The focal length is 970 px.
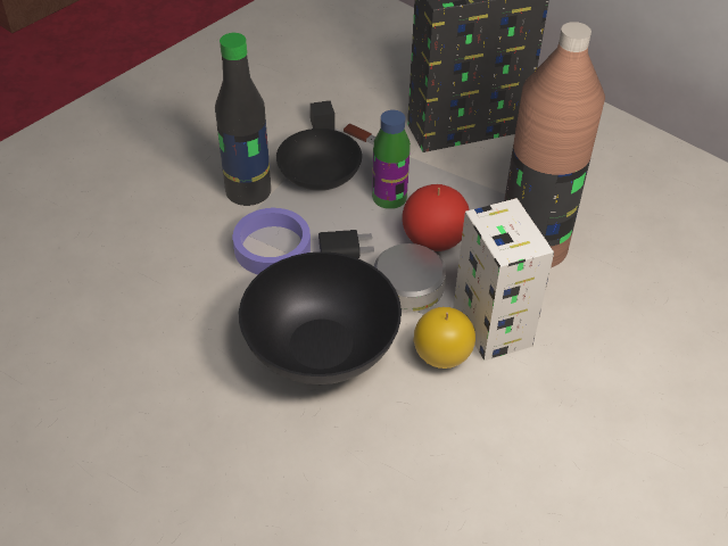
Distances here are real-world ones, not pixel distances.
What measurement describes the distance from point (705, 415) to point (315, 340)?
0.43 m

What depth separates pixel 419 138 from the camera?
1.33 meters

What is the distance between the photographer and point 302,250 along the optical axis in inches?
45.89

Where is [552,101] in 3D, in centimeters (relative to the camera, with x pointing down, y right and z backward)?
(-17.8, 19.6, -100.8)

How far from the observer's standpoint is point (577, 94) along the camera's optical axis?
1002mm

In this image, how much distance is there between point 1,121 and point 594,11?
191.7cm

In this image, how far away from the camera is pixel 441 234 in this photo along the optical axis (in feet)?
3.78

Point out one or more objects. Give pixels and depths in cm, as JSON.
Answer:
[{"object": "bottle", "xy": [390, 162], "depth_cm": 119.2}, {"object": "cube", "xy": [322, 115], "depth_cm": 133.3}, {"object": "bowl", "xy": [320, 316], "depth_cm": 112.2}]

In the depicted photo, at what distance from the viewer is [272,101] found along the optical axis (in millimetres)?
1398

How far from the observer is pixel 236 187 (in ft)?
4.04

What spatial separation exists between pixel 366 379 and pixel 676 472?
0.34 m

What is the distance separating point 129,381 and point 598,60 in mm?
874

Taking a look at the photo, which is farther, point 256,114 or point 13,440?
point 256,114

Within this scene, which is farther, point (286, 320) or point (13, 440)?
point (286, 320)

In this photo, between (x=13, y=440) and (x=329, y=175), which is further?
(x=329, y=175)

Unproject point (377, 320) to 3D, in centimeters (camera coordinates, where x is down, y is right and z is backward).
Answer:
(5.3, 1.5, -109.7)

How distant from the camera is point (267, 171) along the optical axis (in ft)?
4.05

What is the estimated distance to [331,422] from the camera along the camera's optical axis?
3.380 ft
